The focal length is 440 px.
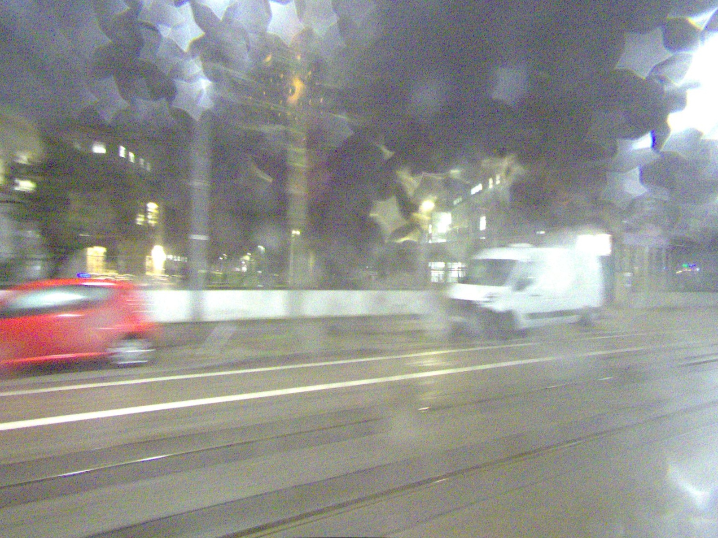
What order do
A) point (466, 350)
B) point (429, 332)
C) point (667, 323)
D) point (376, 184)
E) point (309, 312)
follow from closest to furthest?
point (466, 350)
point (429, 332)
point (309, 312)
point (667, 323)
point (376, 184)

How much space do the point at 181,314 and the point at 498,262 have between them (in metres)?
8.92

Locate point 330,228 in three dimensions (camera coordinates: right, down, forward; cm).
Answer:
(-173, -237, 2703)

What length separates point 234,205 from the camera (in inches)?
807

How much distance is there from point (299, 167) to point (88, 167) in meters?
10.8

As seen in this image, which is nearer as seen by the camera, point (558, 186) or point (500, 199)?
point (558, 186)

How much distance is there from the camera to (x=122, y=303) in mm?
7318

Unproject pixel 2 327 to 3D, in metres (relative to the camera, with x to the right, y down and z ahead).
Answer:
(-5.25, 0.83, 6.34)

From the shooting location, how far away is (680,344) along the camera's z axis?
1079cm

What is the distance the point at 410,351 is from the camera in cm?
953

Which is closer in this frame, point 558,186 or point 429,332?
point 429,332

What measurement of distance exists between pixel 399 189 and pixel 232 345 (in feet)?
57.9

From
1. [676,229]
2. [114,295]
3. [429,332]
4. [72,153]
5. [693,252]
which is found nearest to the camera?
[114,295]

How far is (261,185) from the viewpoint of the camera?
70.7 feet

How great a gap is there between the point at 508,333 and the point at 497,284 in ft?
4.53

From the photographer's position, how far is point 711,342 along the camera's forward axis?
10.8 meters

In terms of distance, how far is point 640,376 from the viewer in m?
6.92

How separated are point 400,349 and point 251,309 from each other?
17.7 feet

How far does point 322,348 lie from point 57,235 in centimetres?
1046

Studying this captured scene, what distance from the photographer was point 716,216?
153ft

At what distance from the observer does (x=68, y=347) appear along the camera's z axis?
22.4 feet

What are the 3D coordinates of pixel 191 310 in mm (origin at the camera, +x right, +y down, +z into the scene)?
(-4596, 1081, 11990)

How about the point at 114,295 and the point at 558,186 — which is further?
the point at 558,186
